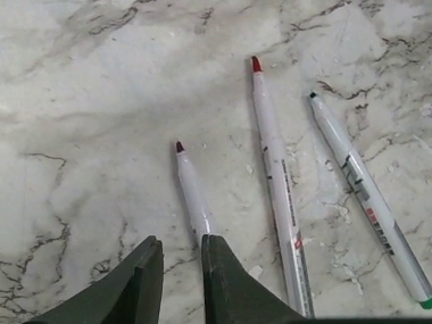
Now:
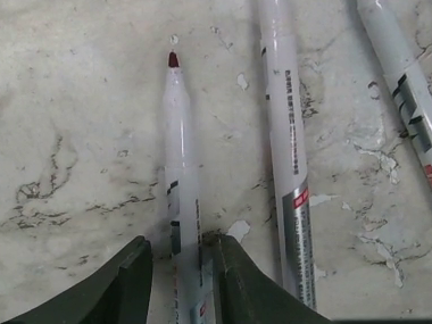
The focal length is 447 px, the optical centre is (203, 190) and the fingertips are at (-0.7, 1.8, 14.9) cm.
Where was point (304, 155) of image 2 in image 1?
[296, 212]
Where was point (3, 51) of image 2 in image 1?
[83, 164]
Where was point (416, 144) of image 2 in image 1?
[360, 196]
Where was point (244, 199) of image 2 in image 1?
[257, 249]
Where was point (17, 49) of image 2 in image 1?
[93, 162]
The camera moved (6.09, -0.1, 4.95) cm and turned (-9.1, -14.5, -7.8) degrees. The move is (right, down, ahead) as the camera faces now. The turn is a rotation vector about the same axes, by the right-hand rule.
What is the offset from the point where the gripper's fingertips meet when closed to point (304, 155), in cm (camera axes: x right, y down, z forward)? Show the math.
In image 1: (296, 212)
Lens distortion: small
Without the rotation = (296, 212) rotated by (9.1, 14.5, 7.8) degrees = (424, 161)
Shift in x = 424 - 304 = 120 px
Pixels from centre = 424 - 203 = 221 px
Depth = (focal length × move right - pixels from centre × move ahead) / shift = (447 × 6.09 - 221 × 4.95) / 120 = (2722.23 - 1093.95) / 120 = 1628.28 / 120 = 13.6 cm
Right of the camera = (x - centre x) × depth / focal length = (304 - 203) × 13.6 / 447 = 3.1 cm
Down from the camera = (y - centre y) × depth / focal length = (155 - 190) × 13.6 / 447 = -1.1 cm
Offset = (right, down, depth) - fingertips = (3.1, -1.1, 13.6) - (-0.7, 1.8, 14.9) = (3.8, -2.9, -1.3) cm
Between the fingers? no
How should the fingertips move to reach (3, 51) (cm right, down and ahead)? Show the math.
In image 1: (83, 164)
Lens distortion: small
Without the rotation = (83, 164) rotated by (9.1, 14.5, 7.8) degrees = (207, 85)
Shift in x = 207 - 3 = 204 px
Pixels from centre = 207 - 203 = 4 px
Depth = (focal length × move right - pixels from centre × move ahead) / shift = (447 × 6.09 - 4 × 4.95) / 204 = (2722.23 - 19.8) / 204 = 2702.43 / 204 = 13.2 cm
Right of the camera = (x - centre x) × depth / focal length = (3 - 203) × 13.2 / 447 = -5.9 cm
Down from the camera = (y - centre y) × depth / focal length = (51 - 190) × 13.2 / 447 = -4.1 cm
Offset = (right, down, depth) - fingertips = (-5.9, -4.1, 13.2) - (-0.7, 1.8, 14.9) = (-5.2, -5.9, -1.7) cm
Between the fingers? no
